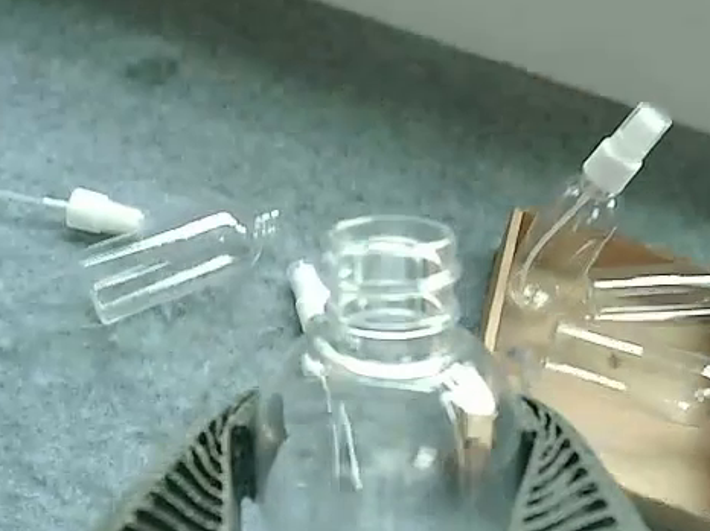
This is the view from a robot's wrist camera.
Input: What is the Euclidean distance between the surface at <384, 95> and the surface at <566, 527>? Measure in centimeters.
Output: 40.6 centimeters
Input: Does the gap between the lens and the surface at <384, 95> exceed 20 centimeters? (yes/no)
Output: Yes
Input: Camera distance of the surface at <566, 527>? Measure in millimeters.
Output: 90 millimeters
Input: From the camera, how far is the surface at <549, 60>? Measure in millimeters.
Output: 541 millimeters
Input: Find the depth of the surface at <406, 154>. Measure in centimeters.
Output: 44.2 centimeters
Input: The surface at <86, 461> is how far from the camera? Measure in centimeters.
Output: 32.4 centimeters
